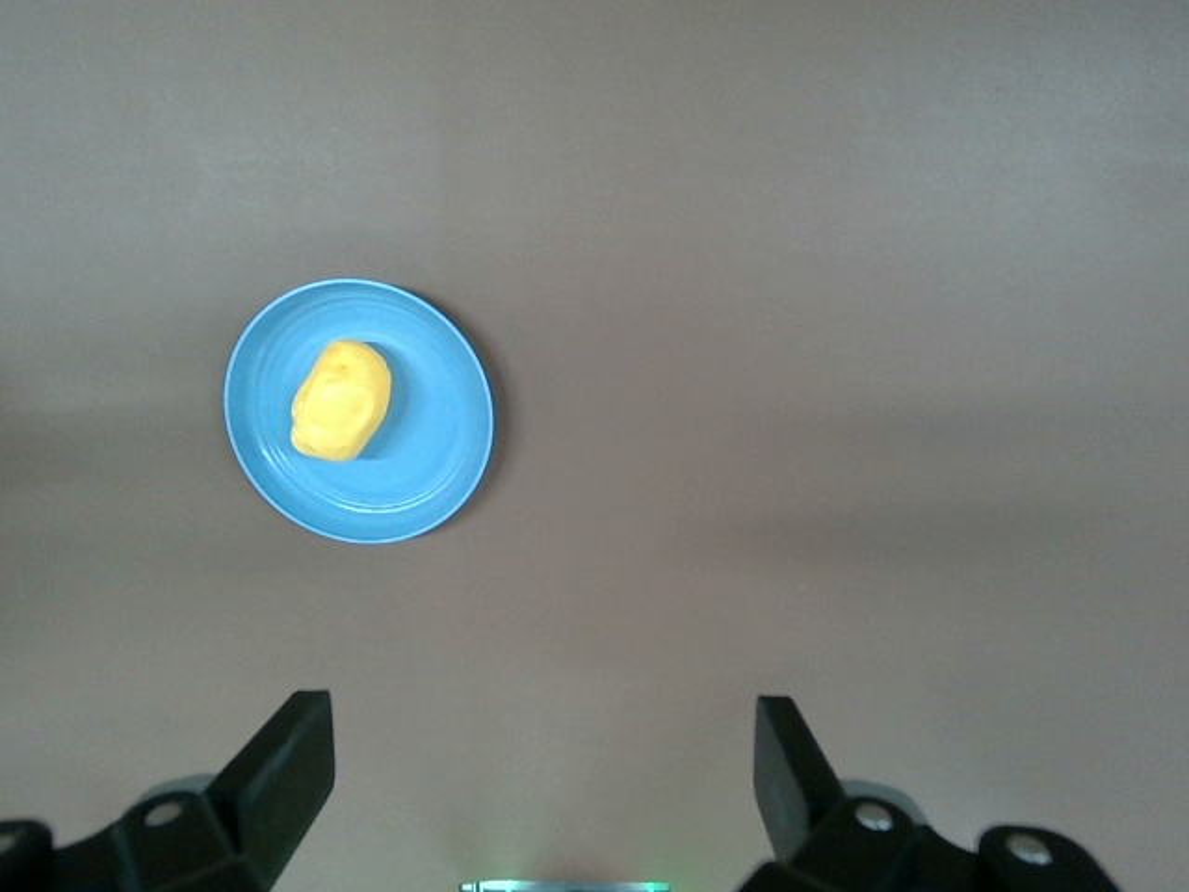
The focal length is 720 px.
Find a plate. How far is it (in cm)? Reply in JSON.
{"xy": [422, 463], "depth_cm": 54.8}
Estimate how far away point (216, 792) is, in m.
0.11
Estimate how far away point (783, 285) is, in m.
0.52
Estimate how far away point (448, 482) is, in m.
0.55
